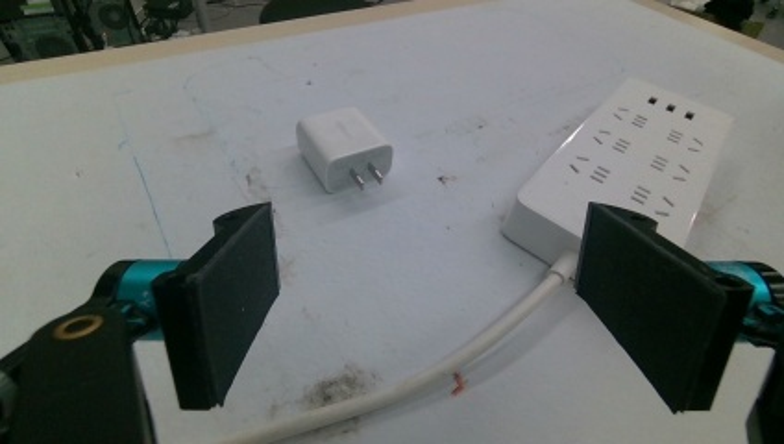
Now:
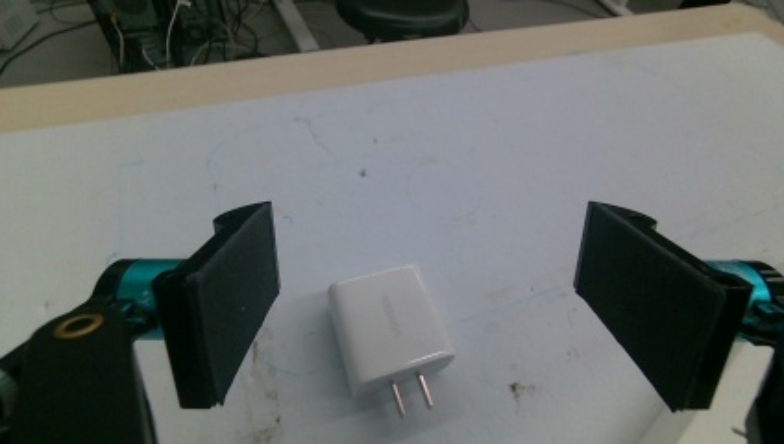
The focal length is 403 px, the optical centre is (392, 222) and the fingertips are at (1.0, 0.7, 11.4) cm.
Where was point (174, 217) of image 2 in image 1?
[166, 118]
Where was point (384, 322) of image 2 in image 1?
[340, 133]
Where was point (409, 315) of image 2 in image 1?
[356, 129]
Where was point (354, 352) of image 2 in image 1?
[321, 152]
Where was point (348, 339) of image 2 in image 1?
[316, 146]
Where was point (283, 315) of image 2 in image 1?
[266, 159]
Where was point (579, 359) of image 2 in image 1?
[485, 162]
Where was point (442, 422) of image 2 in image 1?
[392, 200]
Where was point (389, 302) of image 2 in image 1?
[341, 124]
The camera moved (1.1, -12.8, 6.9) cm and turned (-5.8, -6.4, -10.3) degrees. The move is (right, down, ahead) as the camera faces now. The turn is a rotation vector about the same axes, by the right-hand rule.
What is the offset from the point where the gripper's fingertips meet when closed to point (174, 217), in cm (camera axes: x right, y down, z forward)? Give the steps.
In image 1: (166, 118)
Lens distortion: small
Corrected for the turn = (166, 118) rotated by (5.8, 6.4, 10.3) degrees = (240, 45)
Disparity in y = 45 - 217 = -172 px
Pixels from centre = 45 - 222 = -177 px
Depth = (focal length * move down - pixels from centre * move ahead) / disparity = (403 * (-12.8) - (-177) * 6.9) / (-172) = (-5158.4 - (-1221.3)) / (-172) = -3937.1 / (-172) = 22.9 cm
Right of the camera = (x - centre x) * depth / focal length = (174 - 392) * 22.9 / 403 = -12.4 cm
Down from the camera = (y - centre y) * depth / focal length = (217 - 222) * 22.9 / 403 = -0.3 cm
From the fingertips = (right, down, depth) - fingertips = (-12.4, -0.3, 22.9) - (1.0, 0.7, 11.4) = (-13.4, -1.0, 11.5) cm
Between the fingers? no
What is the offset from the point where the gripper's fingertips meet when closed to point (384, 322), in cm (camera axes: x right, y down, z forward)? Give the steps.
In image 1: (340, 133)
Lens distortion: small
Corrected for the turn = (340, 133) rotated by (5.8, 6.4, 10.3) degrees = (405, 86)
Disparity in y = 86 - 322 = -236 px
Pixels from centre = 86 - 222 = -136 px
Depth = (focal length * move down - pixels from centre * move ahead) / disparity = (403 * (-12.8) - (-136) * 6.9) / (-236) = (-5158.4 - (-938.4)) / (-236) = -4220 / (-236) = 17.9 cm
Right of the camera = (x - centre x) * depth / focal length = (384 - 392) * 17.9 / 403 = -0.4 cm
Down from the camera = (y - centre y) * depth / focal length = (322 - 222) * 17.9 / 403 = 4.4 cm
From the fingertips = (right, down, depth) - fingertips = (-0.4, 4.4, 17.9) - (1.0, 0.7, 11.4) = (-1.4, 3.7, 6.5) cm
Between the fingers? no
